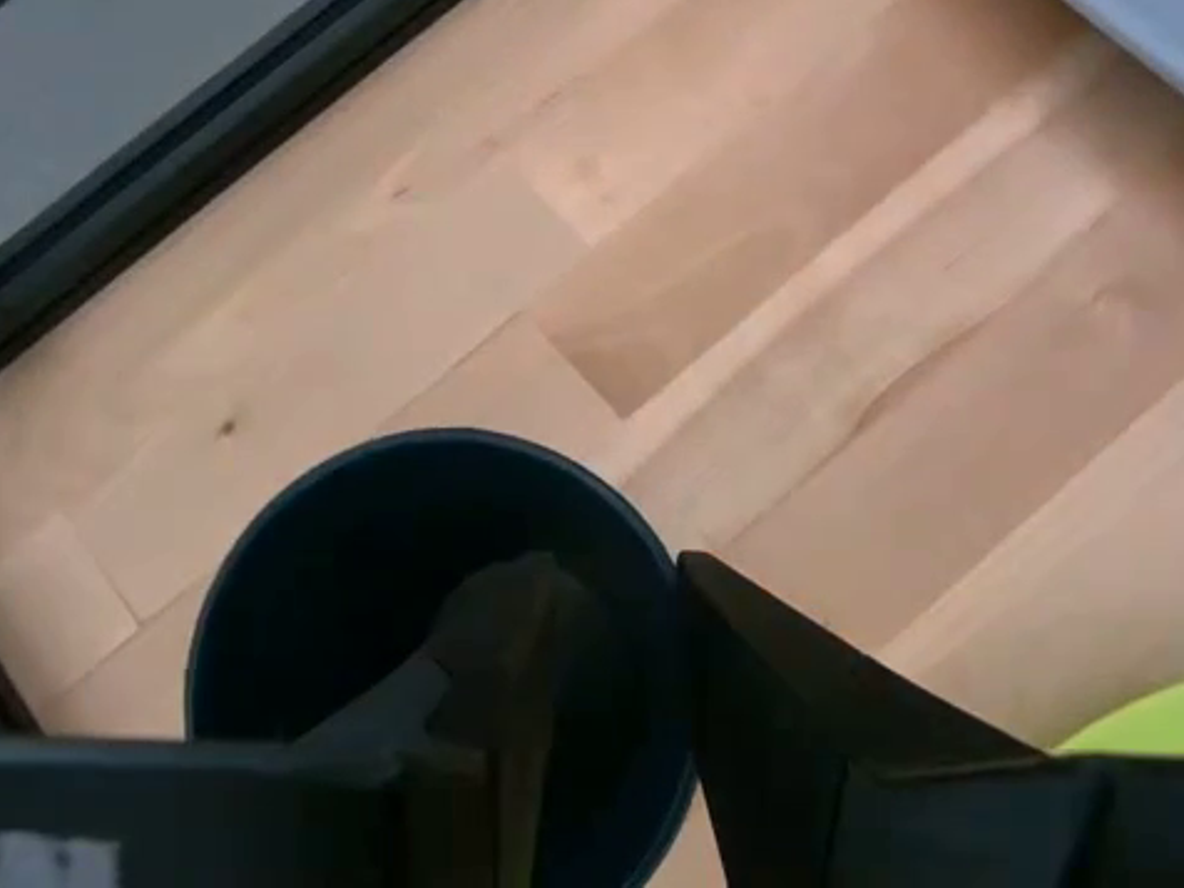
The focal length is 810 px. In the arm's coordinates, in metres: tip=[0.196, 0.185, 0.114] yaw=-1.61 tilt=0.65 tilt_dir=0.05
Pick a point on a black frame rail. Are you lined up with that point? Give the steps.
Black frame rail: pixel (41, 302)
Spot straight below the gripper: (606, 641)
Error right in the image ≈ -0.173 m
Error up in the image ≈ 0.102 m
Image right, in the arm's axes = (cos(yaw), sin(yaw)) = (cos(-1.61), sin(-1.61)) = (-0.039, -0.999)
Image up, in the arm's axes = (-sin(yaw), cos(yaw)) = (0.999, -0.039)
Move = error right × image right + error up × image up = -0.173 × (-0.039, -0.999) + 0.102 × (0.999, -0.039) = (0.109, 0.169) m
Goal = tip + move = (0.196, 0.185) + (0.109, 0.169) = (0.305, 0.354) m
Distance to move = √(0.109² + 0.169²) = 0.201 m
Lined up (within 0.02 m)? 0.201 ≥ 0.02, so no
